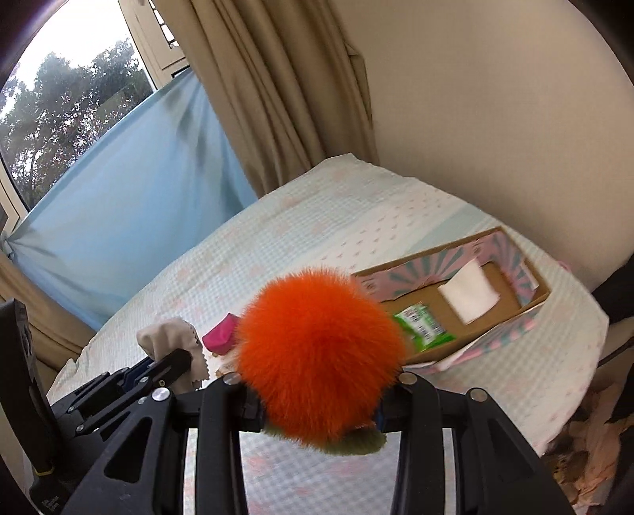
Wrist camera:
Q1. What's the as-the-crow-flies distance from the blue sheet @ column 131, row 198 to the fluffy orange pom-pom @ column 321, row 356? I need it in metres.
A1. 1.102 metres

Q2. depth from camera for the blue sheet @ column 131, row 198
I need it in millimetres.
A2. 777 millimetres

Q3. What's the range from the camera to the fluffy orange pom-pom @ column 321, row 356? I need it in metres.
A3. 0.075 metres

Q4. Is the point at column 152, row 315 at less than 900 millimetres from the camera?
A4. Yes

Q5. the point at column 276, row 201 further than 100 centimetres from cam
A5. No

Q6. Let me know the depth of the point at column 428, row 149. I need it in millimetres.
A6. 764 millimetres

